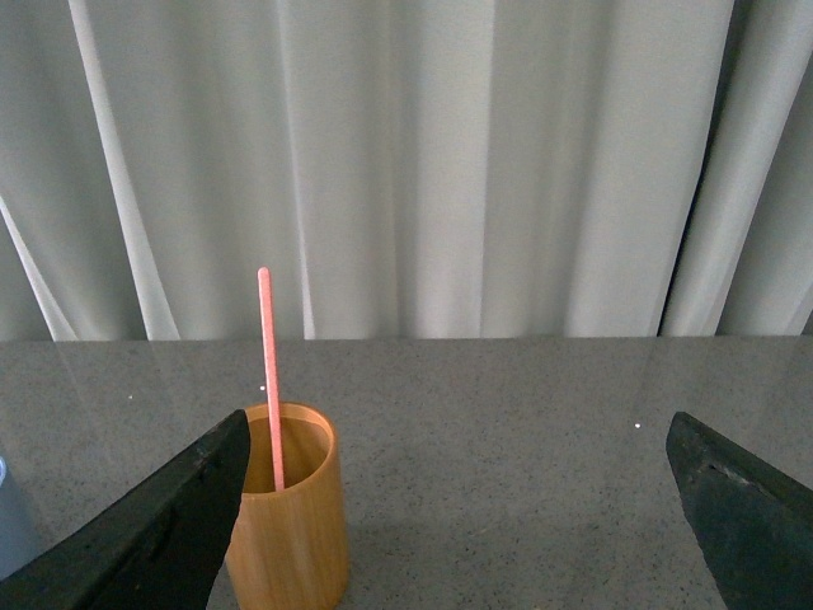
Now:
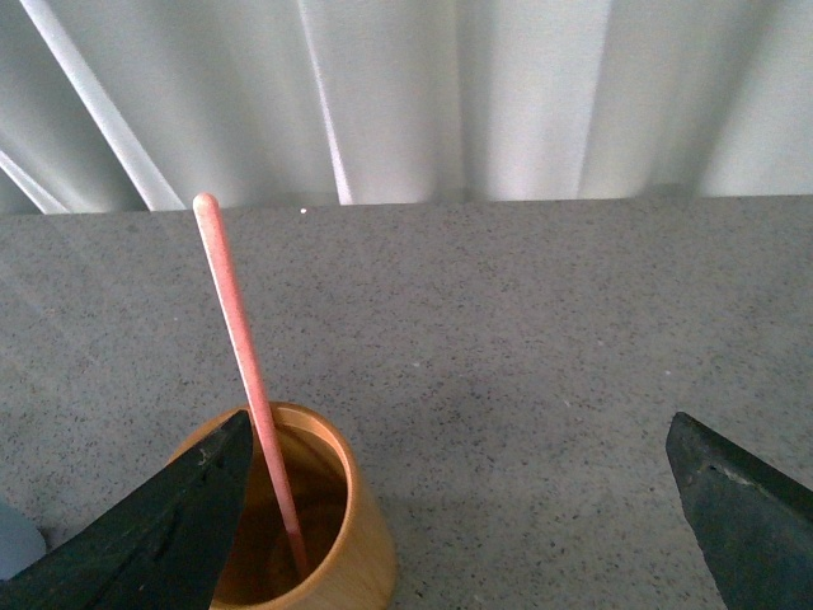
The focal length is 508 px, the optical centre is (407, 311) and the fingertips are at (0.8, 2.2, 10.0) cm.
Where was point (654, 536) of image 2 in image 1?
[539, 540]
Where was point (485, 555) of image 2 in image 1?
[417, 559]
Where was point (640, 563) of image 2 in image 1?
[530, 557]
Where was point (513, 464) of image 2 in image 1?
[437, 499]
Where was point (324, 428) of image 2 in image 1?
[315, 414]
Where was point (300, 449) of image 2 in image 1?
[288, 441]
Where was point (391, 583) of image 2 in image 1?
[346, 579]
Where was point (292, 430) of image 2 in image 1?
[289, 422]
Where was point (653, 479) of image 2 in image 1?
[537, 505]
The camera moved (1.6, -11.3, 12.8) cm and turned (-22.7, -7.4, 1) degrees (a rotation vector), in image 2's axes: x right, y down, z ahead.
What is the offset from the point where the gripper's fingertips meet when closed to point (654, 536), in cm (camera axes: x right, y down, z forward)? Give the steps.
In image 1: (539, 540)
Lens distortion: small
With the camera's turn undone = (539, 540) rotated by (22.7, 7.4, -1) degrees = (599, 326)
Parallax in y = 326 − 536 = -210 px
Pixels from centre = 326 − 311 = 15 px
Depth = (focal length × move down − pixels from centre × move ahead) ÷ parallax = (508 × (-11.3) − 15 × 12.8) ÷ (-210) = (-5740.4 − 192) ÷ (-210) = -5932.4 ÷ (-210) = 28.2 cm
Right of the camera ≈ 13.9 cm
Down from the camera ≈ 12.7 cm
From the fingertips = (right, down, depth) − fingertips = (13.9, 12.7, 28.2) − (0.8, 2.2, 10.0) = (13.1, 10.5, 18.2) cm
Would closing now pinch that exact spot? no
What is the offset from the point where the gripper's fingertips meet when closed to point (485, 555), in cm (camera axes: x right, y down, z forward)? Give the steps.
In image 1: (417, 559)
Lens distortion: small
With the camera's turn undone = (417, 559) rotated by (22.7, 7.4, -1) degrees = (482, 341)
Parallax in y = 341 − 555 = -214 px
Pixels from centre = 341 − 311 = 30 px
Depth = (focal length × move down − pixels from centre × move ahead) ÷ parallax = (508 × (-11.3) − 30 × 12.8) ÷ (-214) = (-5740.4 − 384) ÷ (-214) = -6124.4 ÷ (-214) = 28.6 cm
Right of the camera ≈ 4.5 cm
Down from the camera ≈ 13.9 cm
From the fingertips = (right, down, depth) − fingertips = (4.5, 13.9, 28.6) − (0.8, 2.2, 10.0) = (3.7, 11.7, 18.6) cm
Would closing now pinch that exact spot? no
